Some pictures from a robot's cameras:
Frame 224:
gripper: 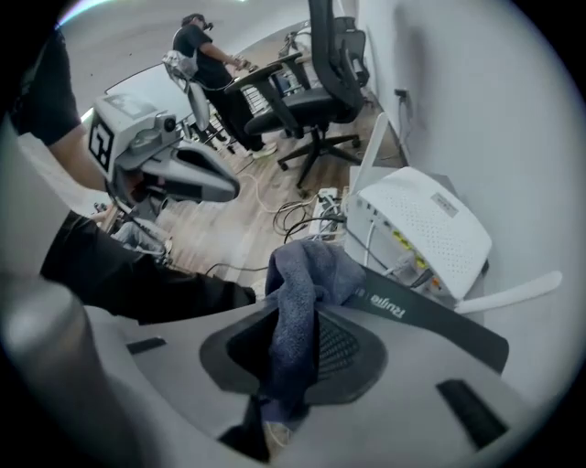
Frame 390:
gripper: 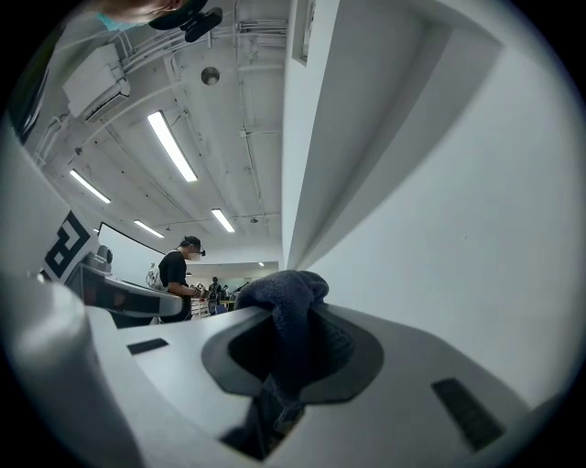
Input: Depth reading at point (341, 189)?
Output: 45.7 cm
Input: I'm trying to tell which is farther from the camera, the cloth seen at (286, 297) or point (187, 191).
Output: point (187, 191)
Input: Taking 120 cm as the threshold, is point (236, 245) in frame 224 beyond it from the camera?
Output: no
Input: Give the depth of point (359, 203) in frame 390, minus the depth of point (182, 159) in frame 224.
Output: 26.7 cm
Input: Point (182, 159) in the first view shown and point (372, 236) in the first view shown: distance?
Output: 26.7 cm
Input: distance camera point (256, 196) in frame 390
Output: 309.9 cm
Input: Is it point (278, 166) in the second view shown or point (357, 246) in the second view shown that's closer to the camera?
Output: point (357, 246) in the second view shown
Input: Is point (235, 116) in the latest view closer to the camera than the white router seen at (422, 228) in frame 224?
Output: no
